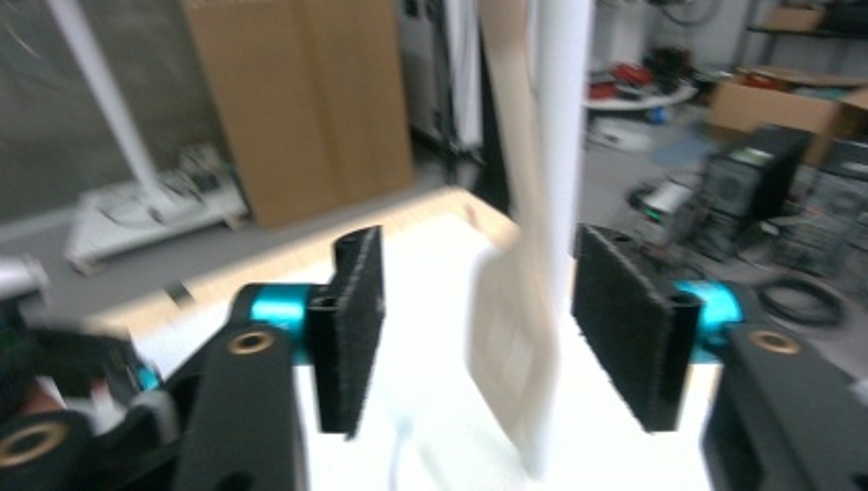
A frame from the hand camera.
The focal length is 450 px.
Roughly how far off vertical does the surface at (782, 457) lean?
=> 1°
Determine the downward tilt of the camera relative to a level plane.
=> 32°
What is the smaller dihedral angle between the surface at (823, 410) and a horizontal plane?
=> 6°
